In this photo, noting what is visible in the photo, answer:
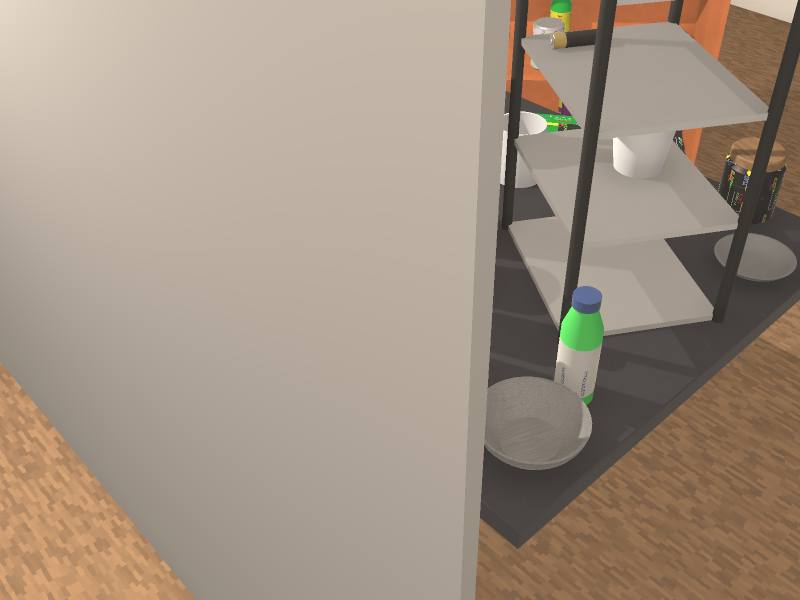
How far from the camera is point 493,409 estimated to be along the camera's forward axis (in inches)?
37.51

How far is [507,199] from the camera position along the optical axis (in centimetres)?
121.0

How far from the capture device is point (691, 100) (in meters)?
0.928

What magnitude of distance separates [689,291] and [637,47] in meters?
0.313

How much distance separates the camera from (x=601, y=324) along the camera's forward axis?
91.6cm

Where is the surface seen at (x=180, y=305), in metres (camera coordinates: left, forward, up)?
(0.256, 1.014, -0.006)

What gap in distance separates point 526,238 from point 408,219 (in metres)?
0.651

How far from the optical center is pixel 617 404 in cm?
97.8

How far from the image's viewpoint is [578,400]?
3.064 ft

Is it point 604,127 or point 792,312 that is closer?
point 604,127

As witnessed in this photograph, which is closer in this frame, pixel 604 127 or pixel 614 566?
pixel 604 127

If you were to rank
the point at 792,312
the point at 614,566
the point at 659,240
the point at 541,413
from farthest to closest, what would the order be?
1. the point at 792,312
2. the point at 614,566
3. the point at 659,240
4. the point at 541,413

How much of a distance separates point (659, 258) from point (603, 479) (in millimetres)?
936

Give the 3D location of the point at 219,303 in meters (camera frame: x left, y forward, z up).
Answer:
(0.190, 0.917, -0.004)

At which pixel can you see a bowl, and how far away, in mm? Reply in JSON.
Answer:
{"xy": [759, 258], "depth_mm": 1173}

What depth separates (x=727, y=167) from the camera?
1214mm

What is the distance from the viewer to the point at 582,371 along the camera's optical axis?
0.940m
